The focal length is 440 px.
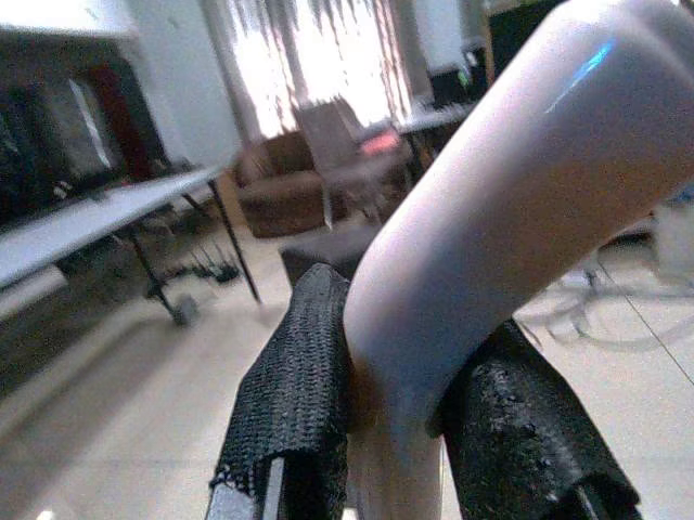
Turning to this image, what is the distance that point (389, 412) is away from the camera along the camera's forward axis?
74 millimetres

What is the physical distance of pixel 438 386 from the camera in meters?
0.07

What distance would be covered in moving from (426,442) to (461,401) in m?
0.02

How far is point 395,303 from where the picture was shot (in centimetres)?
6.7

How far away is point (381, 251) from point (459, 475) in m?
0.04

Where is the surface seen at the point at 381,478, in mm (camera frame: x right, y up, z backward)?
(7, -43, -85)

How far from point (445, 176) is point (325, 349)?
32mm

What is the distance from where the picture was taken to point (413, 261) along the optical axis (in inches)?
2.57

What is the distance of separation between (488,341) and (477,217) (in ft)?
0.07

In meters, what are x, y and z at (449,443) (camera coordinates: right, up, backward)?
(0.016, -0.030, -0.070)

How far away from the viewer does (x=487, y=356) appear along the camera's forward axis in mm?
66

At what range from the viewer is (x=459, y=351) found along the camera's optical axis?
0.07 meters

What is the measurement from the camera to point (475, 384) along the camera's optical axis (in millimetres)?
65

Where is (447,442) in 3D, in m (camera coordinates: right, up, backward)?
(0.016, -0.030, -0.072)

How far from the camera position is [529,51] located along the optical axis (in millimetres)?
65

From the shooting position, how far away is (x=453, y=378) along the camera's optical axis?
6.9 cm

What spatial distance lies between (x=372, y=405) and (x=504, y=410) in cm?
2.3
